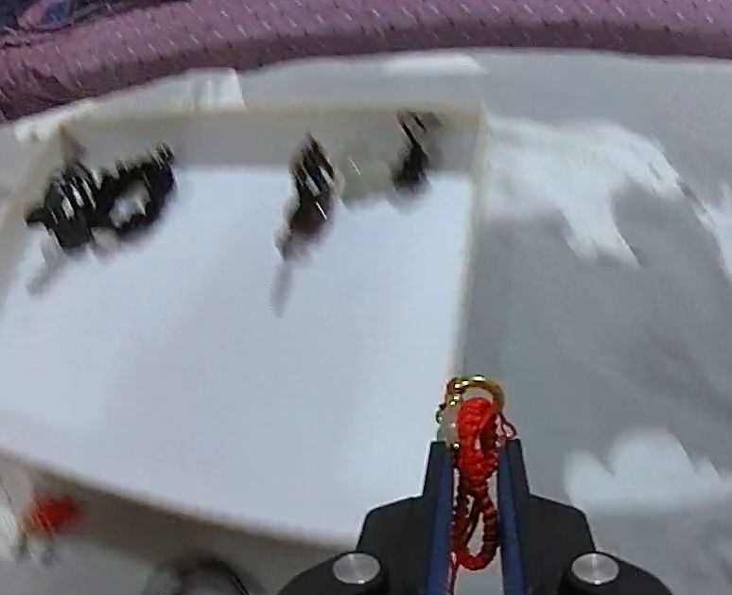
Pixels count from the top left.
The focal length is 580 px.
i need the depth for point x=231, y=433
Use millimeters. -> That's 279 mm.
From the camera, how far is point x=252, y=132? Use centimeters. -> Its depth is about 36 cm.
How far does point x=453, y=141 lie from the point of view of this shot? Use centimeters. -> About 32 cm from the camera.
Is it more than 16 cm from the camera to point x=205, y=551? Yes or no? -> Yes.
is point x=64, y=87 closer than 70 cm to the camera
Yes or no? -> No.
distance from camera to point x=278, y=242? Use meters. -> Maybe 0.33 m.
